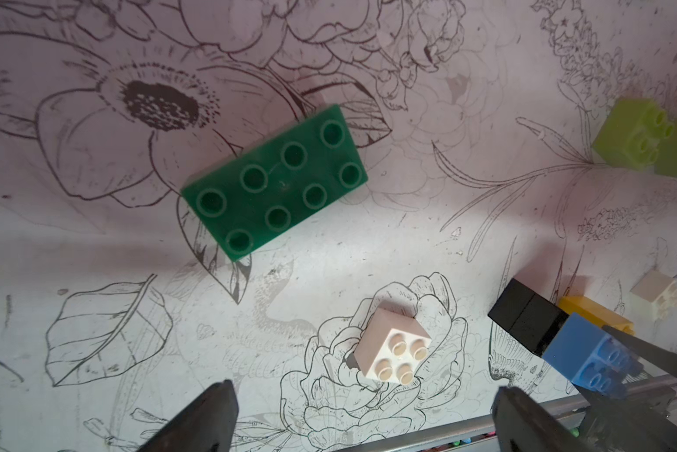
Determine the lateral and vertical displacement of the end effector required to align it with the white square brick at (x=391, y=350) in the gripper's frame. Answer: 13 mm right and 35 mm down
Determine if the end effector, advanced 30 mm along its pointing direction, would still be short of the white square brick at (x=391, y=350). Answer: yes
